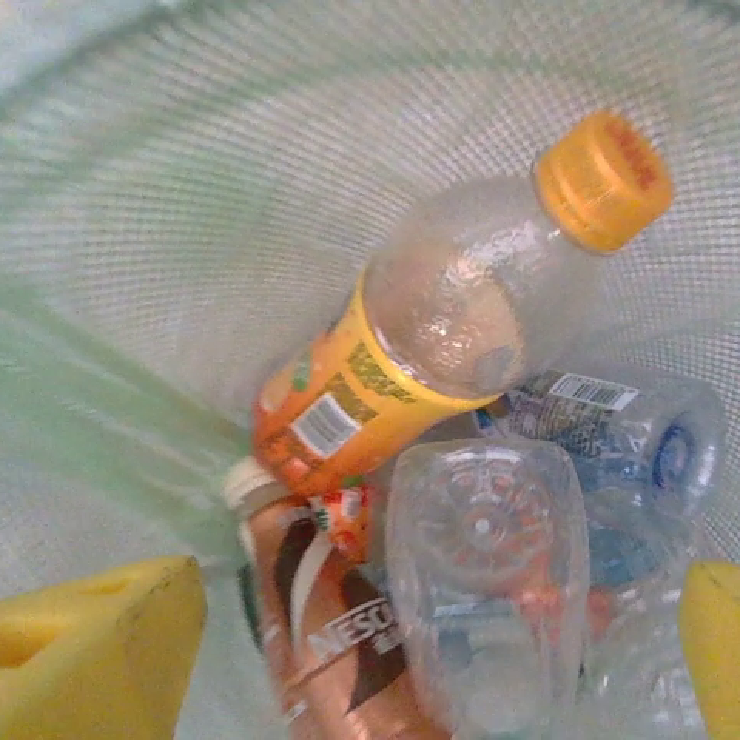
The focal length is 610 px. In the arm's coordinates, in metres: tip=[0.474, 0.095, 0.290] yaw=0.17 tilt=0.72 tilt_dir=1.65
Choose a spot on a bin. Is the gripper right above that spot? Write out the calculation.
Bin: pixel (714, 278)
Going straight down, the gripper lands at: (419, 559)
Error right in the picture ~ 0.079 m
Error up in the picture ~ 0.075 m
Picture right, in the arm's axes = (cos(yaw), sin(yaw)) = (cos(0.17), sin(0.17)) = (0.986, 0.169)
Picture up, in the arm's axes = (-sin(yaw), cos(yaw)) = (-0.169, 0.986)
Move = error right * picture right + error up * picture up = 0.079 * (0.986, 0.169) + 0.075 * (-0.169, 0.986) = (0.065, 0.087) m
Goal = tip + move = (0.474, 0.095) + (0.065, 0.087) = (0.539, 0.182) m
Distance to move = sqrt(0.065**2 + 0.087**2) = 0.109 m
Lined up (within 0.02 m)? 0.109 >= 0.02, so no
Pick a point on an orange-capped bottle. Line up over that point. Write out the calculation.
Orange-capped bottle: pixel (437, 324)
Going straight down, the gripper lands at: (419, 559)
Error right in the picture ~ 0.004 m
Error up in the picture ~ 0.063 m
Picture right, in the arm's axes = (cos(yaw), sin(yaw)) = (cos(0.17), sin(0.17)) = (0.986, 0.169)
Picture up, in the arm's axes = (-sin(yaw), cos(yaw)) = (-0.169, 0.986)
Move = error right * picture right + error up * picture up = 0.004 * (0.986, 0.169) + 0.063 * (-0.169, 0.986) = (-0.007, 0.063) m
Goal = tip + move = (0.474, 0.095) + (-0.007, 0.063) = (0.467, 0.158) m
Distance to move = sqrt((-0.007)**2 + 0.063**2) = 0.063 m
Already lined up (within 0.02 m)? 0.063 >= 0.02, so no
